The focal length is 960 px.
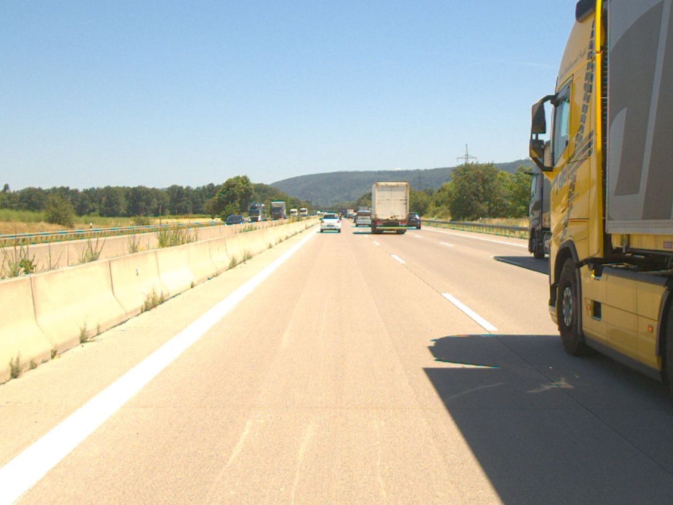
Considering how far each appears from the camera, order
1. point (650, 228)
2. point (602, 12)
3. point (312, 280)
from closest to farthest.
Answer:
point (650, 228), point (602, 12), point (312, 280)

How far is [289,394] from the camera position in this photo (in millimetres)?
8182

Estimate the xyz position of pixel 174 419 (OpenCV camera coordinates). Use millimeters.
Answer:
(-1193, 1177, 7230)

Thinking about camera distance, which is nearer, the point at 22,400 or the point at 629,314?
the point at 22,400

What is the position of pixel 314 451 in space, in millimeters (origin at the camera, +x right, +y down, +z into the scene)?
(-141, 1223, 6306)

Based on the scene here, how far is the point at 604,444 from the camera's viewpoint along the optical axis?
6.51 m

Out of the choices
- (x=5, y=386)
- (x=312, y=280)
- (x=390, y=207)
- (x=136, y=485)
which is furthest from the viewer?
(x=390, y=207)

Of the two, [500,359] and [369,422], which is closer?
[369,422]

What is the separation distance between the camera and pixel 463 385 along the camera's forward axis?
28.6 ft

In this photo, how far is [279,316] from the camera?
561 inches

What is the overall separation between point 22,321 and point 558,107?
19.7 ft

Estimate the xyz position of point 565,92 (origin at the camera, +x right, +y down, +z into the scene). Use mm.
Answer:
(2509, -1678, 10425)

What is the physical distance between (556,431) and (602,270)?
10.4 ft

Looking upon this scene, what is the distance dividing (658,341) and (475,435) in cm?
208

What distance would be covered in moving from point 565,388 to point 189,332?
5.45 m

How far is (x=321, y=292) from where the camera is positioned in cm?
1881

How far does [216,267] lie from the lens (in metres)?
24.0

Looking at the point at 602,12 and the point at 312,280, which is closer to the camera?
the point at 602,12

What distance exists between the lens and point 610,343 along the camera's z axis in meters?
9.38

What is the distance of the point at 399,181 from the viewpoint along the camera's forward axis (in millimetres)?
72701

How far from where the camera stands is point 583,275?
33.5ft

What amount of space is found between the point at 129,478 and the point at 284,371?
387 cm

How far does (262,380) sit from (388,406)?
1.64 m
